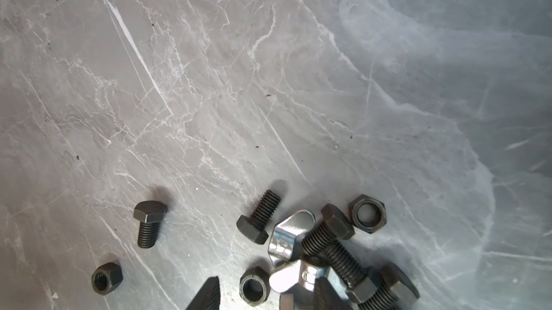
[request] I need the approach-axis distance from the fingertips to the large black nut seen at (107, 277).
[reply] 6.2 cm
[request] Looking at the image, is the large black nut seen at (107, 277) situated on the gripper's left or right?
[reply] left
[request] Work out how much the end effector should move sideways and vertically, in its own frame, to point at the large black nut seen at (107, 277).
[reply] left: 13.4 cm, then down: 7.2 cm
